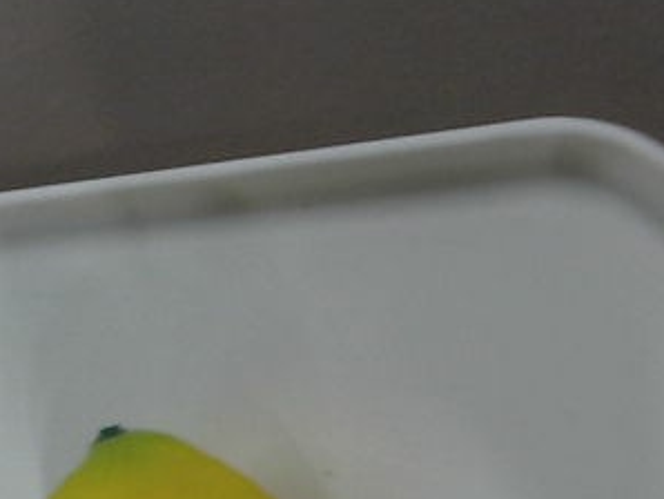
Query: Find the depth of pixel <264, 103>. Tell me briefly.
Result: Pixel <264, 103> sits 22.0 cm from the camera.
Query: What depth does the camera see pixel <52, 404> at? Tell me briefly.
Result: In this image, the depth of pixel <52, 404> is roughly 23.8 cm.
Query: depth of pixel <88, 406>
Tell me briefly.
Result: Pixel <88, 406> has a depth from the camera of 23.5 cm.
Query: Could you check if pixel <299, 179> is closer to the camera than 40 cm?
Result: yep
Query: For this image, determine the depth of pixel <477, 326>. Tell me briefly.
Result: The camera is separated from pixel <477, 326> by 20.5 cm.
